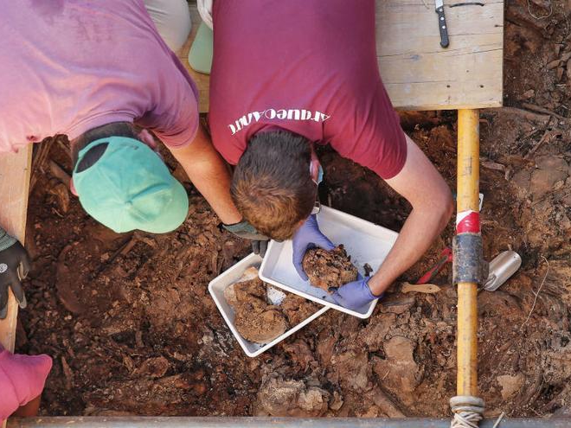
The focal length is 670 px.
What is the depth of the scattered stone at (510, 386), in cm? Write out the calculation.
Edge pixels: (497, 381), (524, 381)
Actual size ≈ 13.0 cm
Apparent size = 524 - 497 = 27 px
Depth = focal length × actual size / apparent size = 670 × 13.0 / 27 = 322.6 cm
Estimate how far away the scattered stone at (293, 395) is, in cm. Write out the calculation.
Edge pixels: (257, 393), (329, 400)
Actual size ≈ 36.3 cm
Apparent size = √((329 - 257)² + (400 - 393)²) = 72 px
Depth = focal length × actual size / apparent size = 670 × 36.3 / 72 = 337.8 cm
